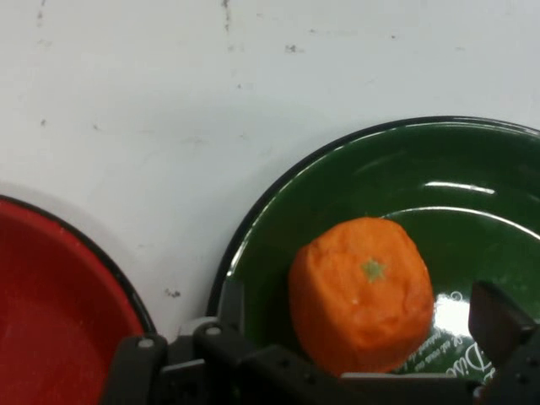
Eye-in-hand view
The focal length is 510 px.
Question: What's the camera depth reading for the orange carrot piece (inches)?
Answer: approx. 7.4in

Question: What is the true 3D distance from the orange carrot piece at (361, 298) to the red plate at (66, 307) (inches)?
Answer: approx. 5.2in

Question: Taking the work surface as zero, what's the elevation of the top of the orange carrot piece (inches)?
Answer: approx. 2.0in

